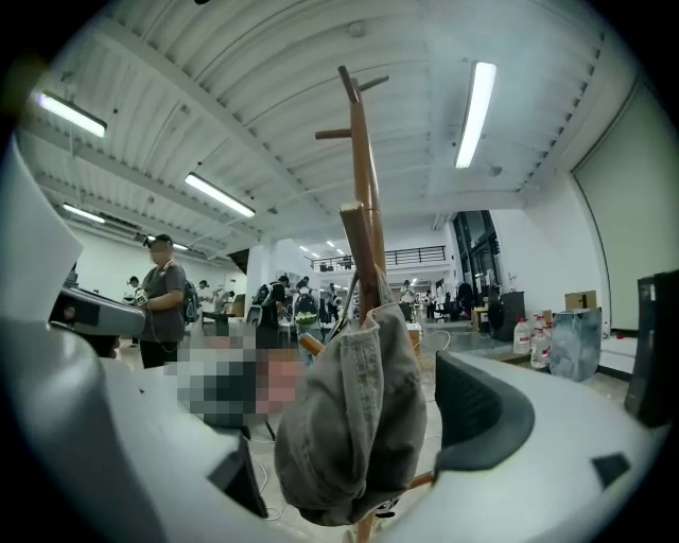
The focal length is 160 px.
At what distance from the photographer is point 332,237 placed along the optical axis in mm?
5928

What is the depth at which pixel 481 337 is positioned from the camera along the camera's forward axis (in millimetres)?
3019

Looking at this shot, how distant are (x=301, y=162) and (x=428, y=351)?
4.02m

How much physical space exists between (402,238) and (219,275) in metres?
8.30

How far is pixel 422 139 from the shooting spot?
5.317ft

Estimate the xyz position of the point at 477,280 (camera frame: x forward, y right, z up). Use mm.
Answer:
(5217, 5364, -357)

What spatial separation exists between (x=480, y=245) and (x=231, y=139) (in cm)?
737.6

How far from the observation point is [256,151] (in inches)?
64.02

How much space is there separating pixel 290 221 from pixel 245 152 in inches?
80.59

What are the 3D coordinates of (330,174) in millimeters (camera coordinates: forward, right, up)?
(2339, -183, 1556)

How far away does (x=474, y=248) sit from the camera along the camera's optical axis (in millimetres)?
5211

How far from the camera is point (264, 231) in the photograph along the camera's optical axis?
416.3 cm

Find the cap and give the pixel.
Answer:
(357, 424)

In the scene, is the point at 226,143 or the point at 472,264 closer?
the point at 226,143

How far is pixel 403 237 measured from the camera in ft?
24.91

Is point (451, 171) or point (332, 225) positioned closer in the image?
point (451, 171)

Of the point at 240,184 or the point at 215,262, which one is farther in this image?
the point at 215,262

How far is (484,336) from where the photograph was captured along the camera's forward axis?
3.04 metres
